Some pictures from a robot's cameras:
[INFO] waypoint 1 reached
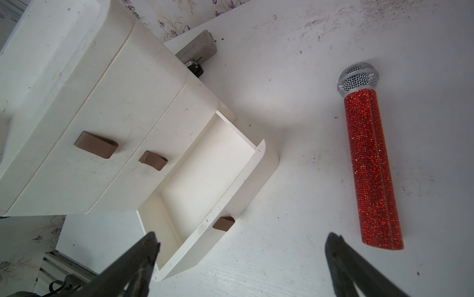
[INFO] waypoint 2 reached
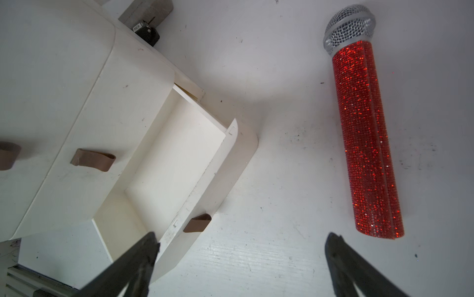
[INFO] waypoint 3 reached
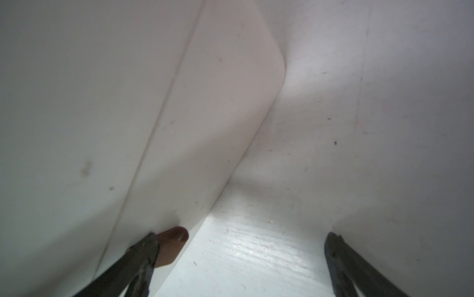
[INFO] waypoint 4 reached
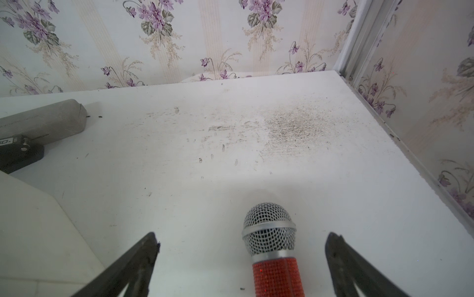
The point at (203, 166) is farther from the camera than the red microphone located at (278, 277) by 4.5 in.
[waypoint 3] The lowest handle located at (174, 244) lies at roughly 4.0 in from the camera.
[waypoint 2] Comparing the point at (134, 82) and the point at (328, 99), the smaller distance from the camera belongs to the point at (134, 82).
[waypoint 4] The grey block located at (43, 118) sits 10.8 in from the camera.
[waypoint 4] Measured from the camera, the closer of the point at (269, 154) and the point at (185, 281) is the point at (185, 281).
